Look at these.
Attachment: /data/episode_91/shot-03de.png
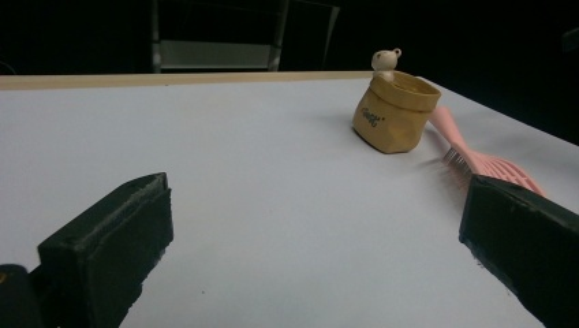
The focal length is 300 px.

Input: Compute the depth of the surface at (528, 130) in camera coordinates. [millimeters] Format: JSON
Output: {"estimate_mm": 536}
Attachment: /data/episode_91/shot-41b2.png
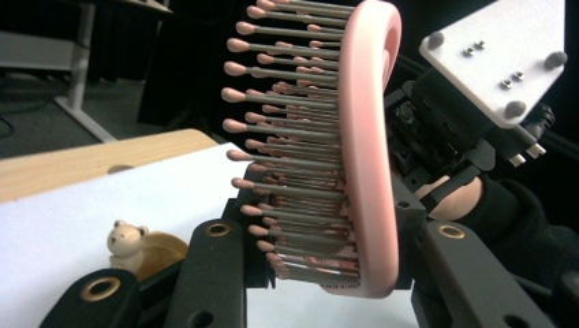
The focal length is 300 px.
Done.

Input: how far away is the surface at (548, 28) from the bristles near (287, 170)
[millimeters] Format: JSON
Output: {"estimate_mm": 143}
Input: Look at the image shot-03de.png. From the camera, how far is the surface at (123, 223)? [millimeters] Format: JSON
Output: {"estimate_mm": 64}
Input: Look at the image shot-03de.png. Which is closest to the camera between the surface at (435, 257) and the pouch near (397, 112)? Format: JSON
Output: {"estimate": "surface at (435, 257)"}
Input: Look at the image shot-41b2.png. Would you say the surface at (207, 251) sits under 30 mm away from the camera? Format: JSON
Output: {"estimate": false}
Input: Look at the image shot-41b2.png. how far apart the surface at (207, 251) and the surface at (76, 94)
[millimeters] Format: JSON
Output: {"estimate_mm": 1921}
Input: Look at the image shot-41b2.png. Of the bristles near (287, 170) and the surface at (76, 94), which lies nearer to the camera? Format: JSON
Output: {"estimate": "bristles near (287, 170)"}
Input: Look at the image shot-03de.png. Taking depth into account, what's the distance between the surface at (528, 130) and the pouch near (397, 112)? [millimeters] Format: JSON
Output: {"estimate_mm": 390}
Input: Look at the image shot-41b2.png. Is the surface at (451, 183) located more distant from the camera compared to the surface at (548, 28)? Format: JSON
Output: {"estimate": true}
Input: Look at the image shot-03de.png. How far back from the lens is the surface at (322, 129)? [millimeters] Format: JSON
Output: {"estimate_mm": 369}
